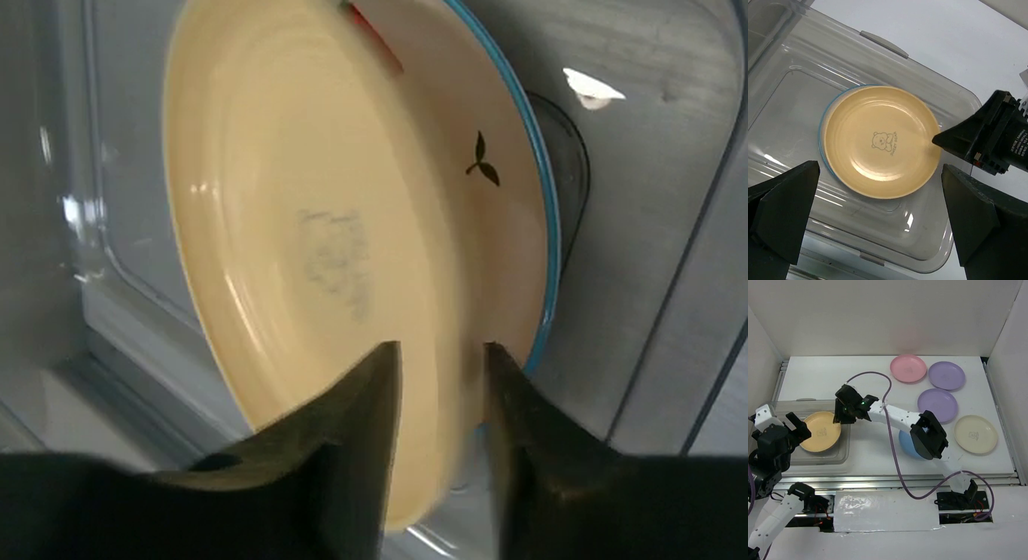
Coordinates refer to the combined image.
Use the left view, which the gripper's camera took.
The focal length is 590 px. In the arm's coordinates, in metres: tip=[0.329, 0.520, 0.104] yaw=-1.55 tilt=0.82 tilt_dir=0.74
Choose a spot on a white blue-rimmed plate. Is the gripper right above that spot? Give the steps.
White blue-rimmed plate: at (457, 91)
Where the gripper would land: (531, 307)
Error right in the picture: about -0.025 m
Error up in the picture: about 0.065 m
Picture right, in the arm's axes = (cos(yaw), sin(yaw)) = (cos(-1.55), sin(-1.55)) = (0.021, -1.000)
Picture up, in the arm's axes = (-sin(yaw), cos(yaw)) = (1.000, 0.021)
Move = error right * picture right + error up * picture up = -0.025 * (0.021, -1.000) + 0.065 * (1.000, 0.021) = (0.064, 0.026) m
New position = tip + move = (0.329, 0.520) + (0.064, 0.026) = (0.393, 0.546) m
Length of the move = sqrt(0.064^2 + 0.026^2) = 0.069 m
Lined up (within 0.02 m)? 0.069 >= 0.02, so no
